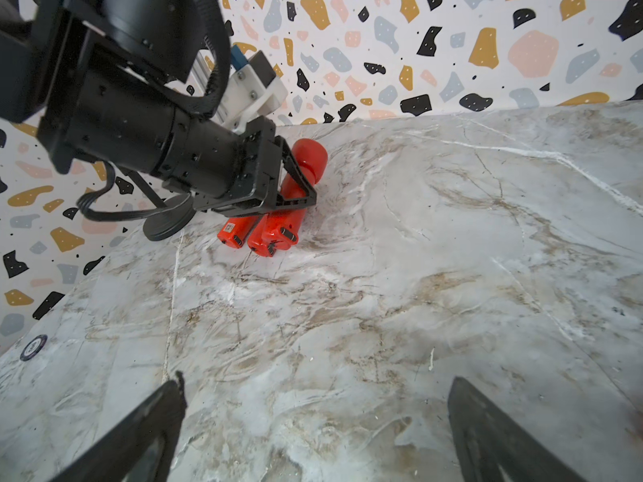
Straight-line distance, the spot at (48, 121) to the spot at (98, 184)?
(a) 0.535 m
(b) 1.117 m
(a)
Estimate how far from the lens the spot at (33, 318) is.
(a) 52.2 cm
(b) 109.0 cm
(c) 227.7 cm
(a)
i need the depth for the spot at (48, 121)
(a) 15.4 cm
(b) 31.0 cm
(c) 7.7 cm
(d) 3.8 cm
(a)
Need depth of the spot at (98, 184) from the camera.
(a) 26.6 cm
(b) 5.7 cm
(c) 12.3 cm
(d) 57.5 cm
(d)
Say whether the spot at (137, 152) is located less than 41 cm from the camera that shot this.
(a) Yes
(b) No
(a)
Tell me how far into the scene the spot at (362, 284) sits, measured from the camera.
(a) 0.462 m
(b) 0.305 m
(b)
